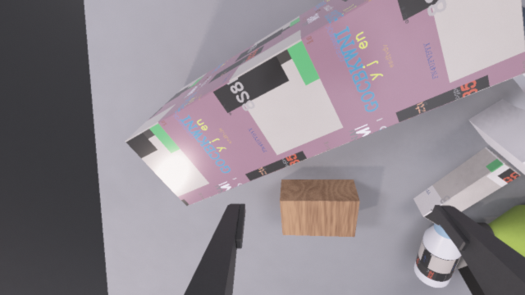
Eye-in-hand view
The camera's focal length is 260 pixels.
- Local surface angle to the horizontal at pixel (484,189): 0°
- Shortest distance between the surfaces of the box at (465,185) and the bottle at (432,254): 6 millimetres
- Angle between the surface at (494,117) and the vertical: 0°
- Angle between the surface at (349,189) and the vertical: 0°
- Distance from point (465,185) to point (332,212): 146 millimetres
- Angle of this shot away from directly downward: 33°
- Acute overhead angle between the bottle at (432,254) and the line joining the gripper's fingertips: 83°
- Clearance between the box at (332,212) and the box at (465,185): 78 millimetres
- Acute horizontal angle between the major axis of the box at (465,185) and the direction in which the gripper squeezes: 58°
